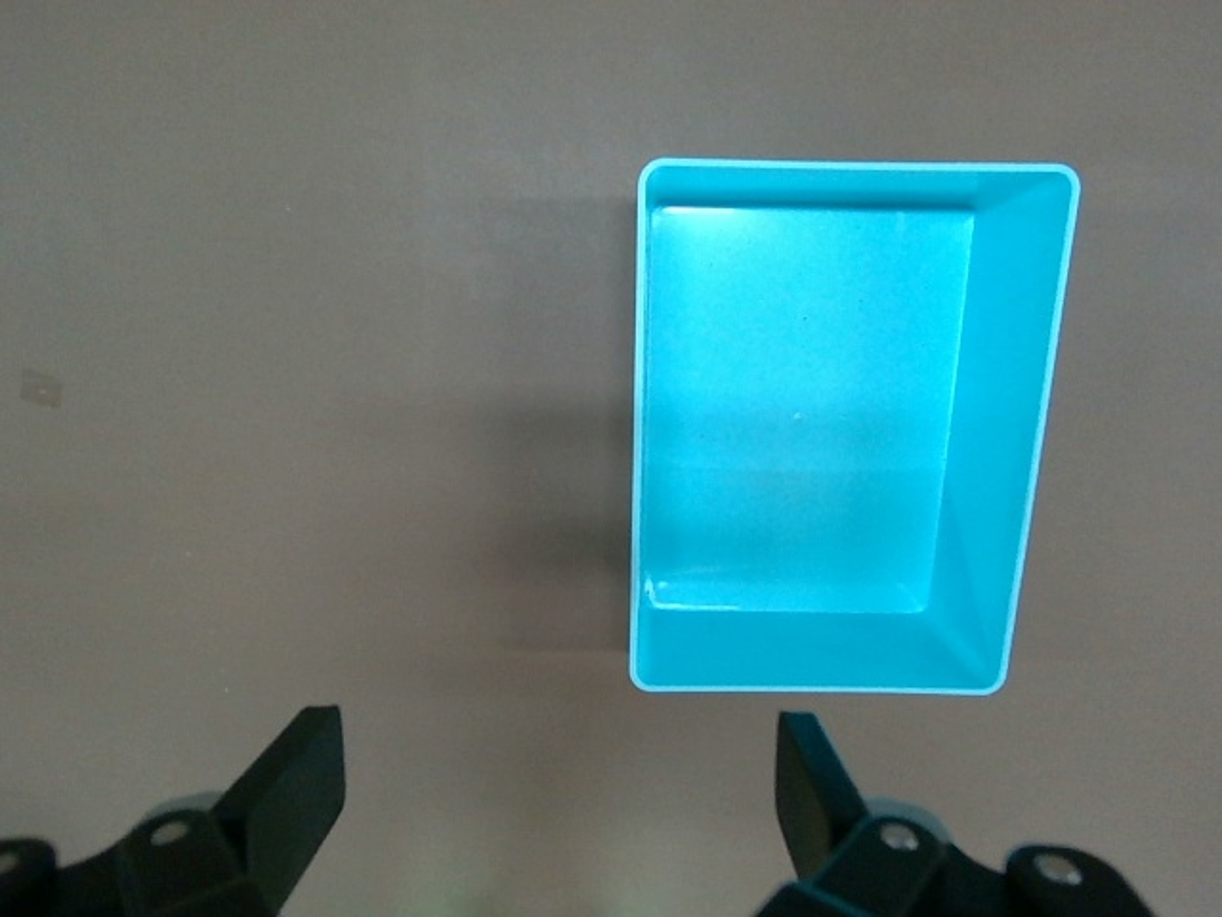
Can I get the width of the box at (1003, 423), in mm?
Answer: about 258 mm
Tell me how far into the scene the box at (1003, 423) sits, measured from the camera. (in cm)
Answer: about 46 cm
